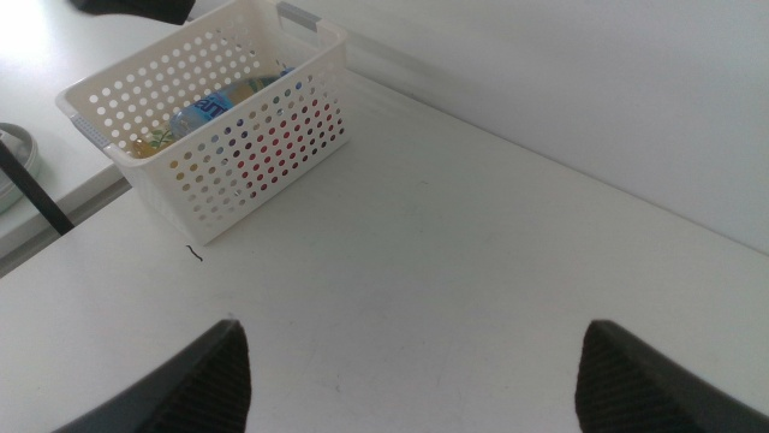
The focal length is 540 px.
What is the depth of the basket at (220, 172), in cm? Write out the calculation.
Physical size ≈ 26.9 cm
Opposite edges: (124, 174), (336, 26)
Apparent size = √((336 − 124)² + (174 − 26)²) = 259 px
Distance from the camera = focal length × physical size / apparent size = 540 × 26.9 / 259 = 56.1 cm
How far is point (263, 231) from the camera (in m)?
0.615
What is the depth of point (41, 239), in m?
0.671
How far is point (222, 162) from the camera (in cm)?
55.2
